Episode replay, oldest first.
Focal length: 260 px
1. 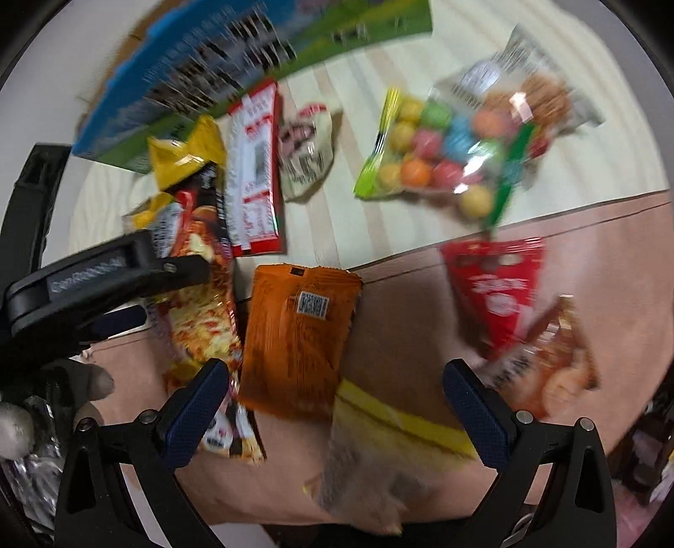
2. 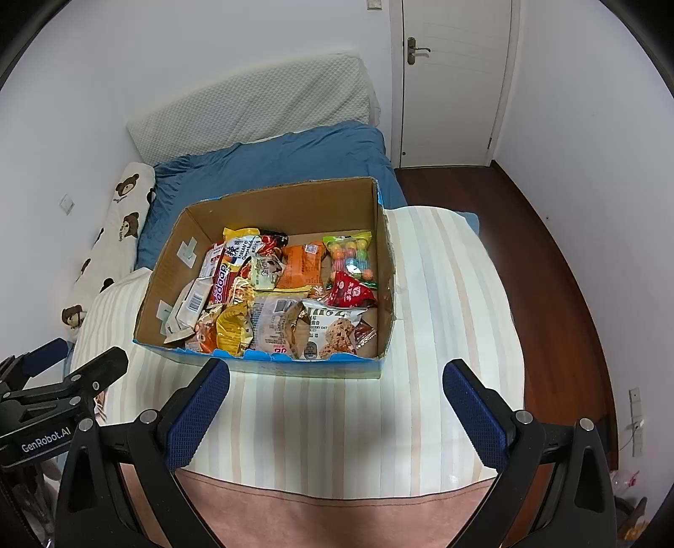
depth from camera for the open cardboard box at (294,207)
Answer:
Roughly 39.7 cm.
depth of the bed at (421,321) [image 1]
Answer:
I'd say 13.1 cm.
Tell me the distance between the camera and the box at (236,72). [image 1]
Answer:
Roughly 15.7 cm from the viewpoint.
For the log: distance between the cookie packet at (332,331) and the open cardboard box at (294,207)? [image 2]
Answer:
The distance is about 21.0 cm.
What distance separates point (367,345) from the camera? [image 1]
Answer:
Around 14.1 cm.
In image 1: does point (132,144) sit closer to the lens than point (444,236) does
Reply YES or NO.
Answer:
NO
